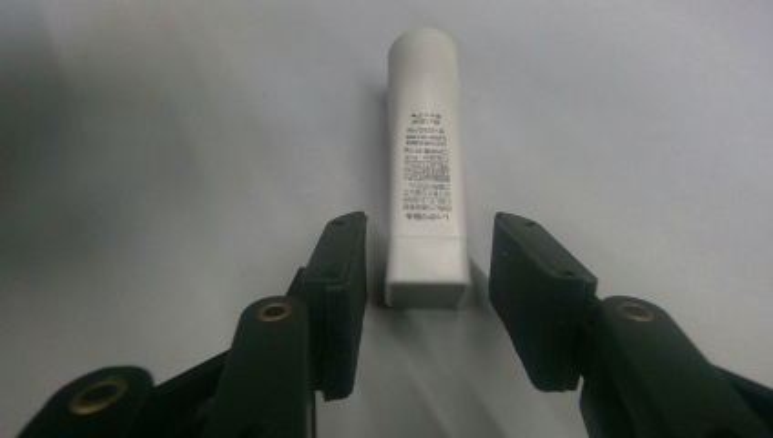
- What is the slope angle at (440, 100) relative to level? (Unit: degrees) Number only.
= 13
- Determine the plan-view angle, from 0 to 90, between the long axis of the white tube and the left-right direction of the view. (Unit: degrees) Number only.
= 89
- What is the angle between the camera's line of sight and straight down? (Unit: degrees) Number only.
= 31
